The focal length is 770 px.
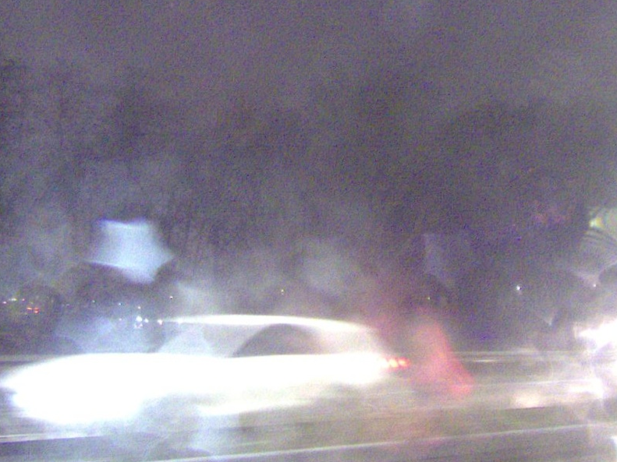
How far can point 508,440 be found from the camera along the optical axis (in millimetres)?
4557

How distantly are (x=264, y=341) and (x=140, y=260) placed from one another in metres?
11.7

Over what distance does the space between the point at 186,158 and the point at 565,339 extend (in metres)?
18.2

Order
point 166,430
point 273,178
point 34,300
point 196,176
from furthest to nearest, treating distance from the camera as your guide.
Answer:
point 196,176, point 273,178, point 34,300, point 166,430

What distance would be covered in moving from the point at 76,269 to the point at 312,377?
11.0m

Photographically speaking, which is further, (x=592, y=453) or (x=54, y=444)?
(x=54, y=444)

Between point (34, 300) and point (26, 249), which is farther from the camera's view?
point (26, 249)

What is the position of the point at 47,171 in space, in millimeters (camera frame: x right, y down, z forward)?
(-13173, -2866, 38527)

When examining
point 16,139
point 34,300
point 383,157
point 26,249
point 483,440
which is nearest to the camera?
point 483,440

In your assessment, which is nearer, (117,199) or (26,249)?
(26,249)

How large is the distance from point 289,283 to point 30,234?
282 inches

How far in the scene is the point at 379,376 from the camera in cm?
910

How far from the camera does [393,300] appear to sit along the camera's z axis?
22.6 m

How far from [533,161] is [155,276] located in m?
22.4

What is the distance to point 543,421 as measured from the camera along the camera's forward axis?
16.5ft

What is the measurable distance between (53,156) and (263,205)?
1564 cm

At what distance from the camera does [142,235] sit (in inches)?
808

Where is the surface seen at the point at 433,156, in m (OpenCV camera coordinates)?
(3.45, -1.94, 21.93)

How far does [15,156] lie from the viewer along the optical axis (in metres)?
42.1

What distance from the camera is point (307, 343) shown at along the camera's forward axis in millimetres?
8919

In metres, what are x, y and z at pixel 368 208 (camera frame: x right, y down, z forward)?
(1.70, -0.59, 22.35)

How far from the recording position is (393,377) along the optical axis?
30.3ft

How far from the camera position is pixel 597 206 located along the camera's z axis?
32.1 meters
